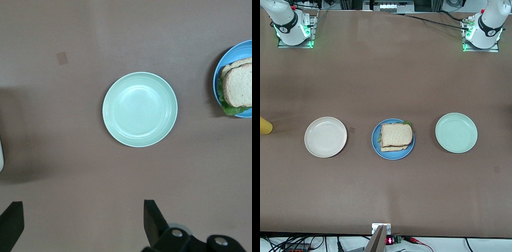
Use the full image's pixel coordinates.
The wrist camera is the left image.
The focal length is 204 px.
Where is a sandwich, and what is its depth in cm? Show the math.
Position in the image: (246, 84)
Opposite edges: (240, 59), (240, 113)
Apparent size = 113 - 59 = 54 px
Physical size: about 13.8 cm
Depth = focal length * physical size / apparent size = 204 * 13.8 / 54 = 52.1 cm
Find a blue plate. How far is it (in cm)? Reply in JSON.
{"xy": [217, 79], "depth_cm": 53.4}
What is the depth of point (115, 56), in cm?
53.3
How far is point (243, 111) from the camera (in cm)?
54.0
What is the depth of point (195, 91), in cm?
55.1
